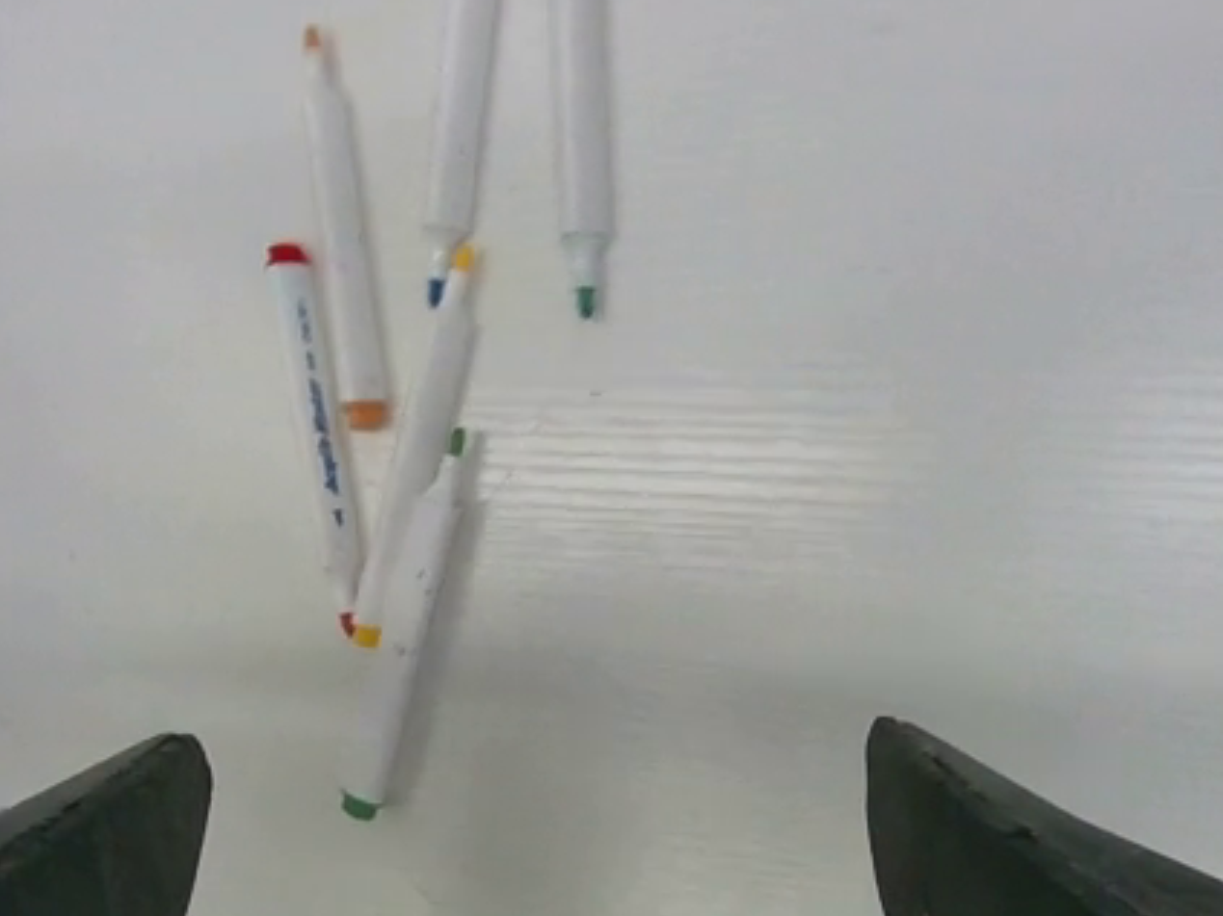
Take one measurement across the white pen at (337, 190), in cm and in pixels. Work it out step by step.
Actual size ≈ 11.1 cm
Opposite edges: (316, 29), (369, 427)
Apparent size = √((369 − 316)² + (427 − 29)²) = 402 px
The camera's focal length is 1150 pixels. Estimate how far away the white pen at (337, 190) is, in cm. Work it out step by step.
Distance from the camera = focal length × actual size ÷ apparent size = 1150 × 11.1 ÷ 402 = 31.8 cm
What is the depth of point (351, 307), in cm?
30.5
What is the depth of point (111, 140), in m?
0.338
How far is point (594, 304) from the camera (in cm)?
28.8
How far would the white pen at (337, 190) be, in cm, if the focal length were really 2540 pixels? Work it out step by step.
Distance from the camera = focal length × actual size ÷ apparent size = 2540 × 11.1 ÷ 402 = 70.1 cm
